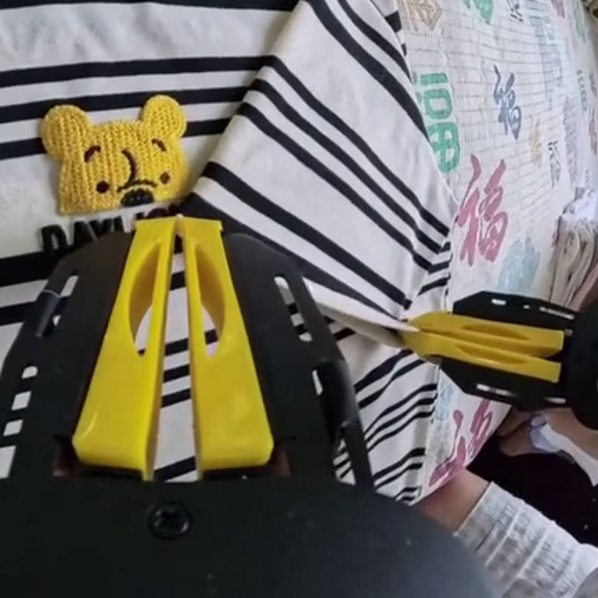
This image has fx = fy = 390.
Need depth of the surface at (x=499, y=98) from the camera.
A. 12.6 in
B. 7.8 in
A. 12.6 in
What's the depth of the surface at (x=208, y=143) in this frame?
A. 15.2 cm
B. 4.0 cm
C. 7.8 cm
A. 15.2 cm
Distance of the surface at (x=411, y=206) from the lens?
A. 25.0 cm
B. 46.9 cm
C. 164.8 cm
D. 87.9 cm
A. 25.0 cm
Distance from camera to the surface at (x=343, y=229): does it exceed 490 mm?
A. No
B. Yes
A. No
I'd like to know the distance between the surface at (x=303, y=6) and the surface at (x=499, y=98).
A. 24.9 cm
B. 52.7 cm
A. 24.9 cm
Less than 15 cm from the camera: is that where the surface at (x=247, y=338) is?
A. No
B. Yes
B. Yes
